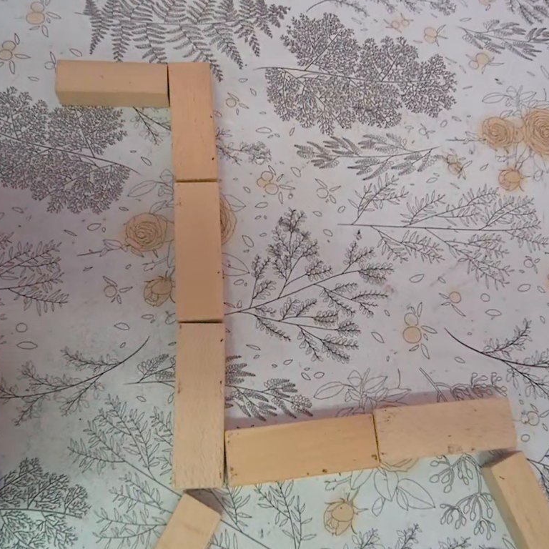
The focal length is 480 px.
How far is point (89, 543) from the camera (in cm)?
26.9
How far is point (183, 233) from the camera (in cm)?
31.2
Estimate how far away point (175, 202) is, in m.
0.317
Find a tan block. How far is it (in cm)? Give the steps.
Location: (199, 249)
Opposite edges: (198, 182), (199, 321)
Apparent size = √((199 - 198)² + (321 - 182)²) = 139 px
Physical size ≈ 8.9 cm
Distance from the camera = focal length × physical size / apparent size = 480 × 8.9 / 139 = 30.7 cm
